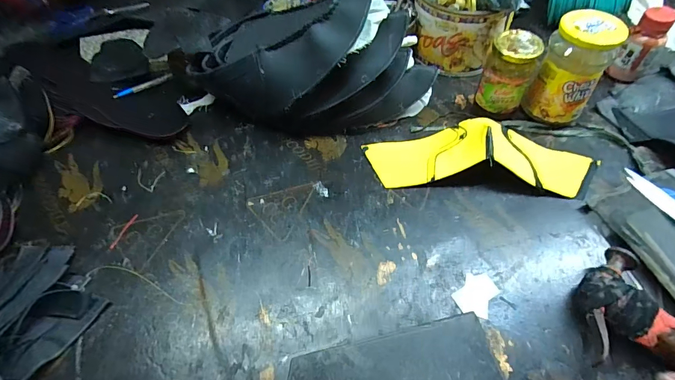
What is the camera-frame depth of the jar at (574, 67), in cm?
48.7
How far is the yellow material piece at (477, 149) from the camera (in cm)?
47.4
